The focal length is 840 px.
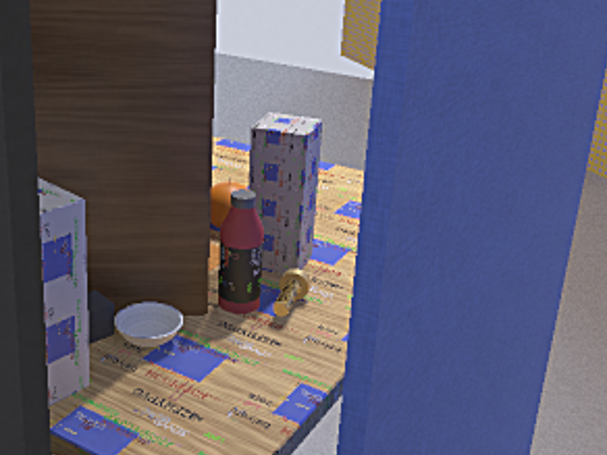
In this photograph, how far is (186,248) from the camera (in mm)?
990

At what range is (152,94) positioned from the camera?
90.4cm

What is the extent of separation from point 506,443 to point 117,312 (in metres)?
0.615

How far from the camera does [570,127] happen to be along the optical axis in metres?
1.126

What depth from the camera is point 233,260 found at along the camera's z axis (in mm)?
1013

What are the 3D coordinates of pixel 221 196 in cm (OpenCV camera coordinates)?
(-12.0, -4.5, 122.2)

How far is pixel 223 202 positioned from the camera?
1.219 metres

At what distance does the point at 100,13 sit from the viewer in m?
0.858

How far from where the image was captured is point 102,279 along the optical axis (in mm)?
989

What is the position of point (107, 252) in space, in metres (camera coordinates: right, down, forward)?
(-0.232, 0.030, 0.975)

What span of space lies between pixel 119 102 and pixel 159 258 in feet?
0.648

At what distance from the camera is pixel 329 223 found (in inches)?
51.58

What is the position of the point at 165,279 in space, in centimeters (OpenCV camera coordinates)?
(-16.6, 6.3, 100.3)

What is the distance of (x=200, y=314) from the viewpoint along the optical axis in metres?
1.031
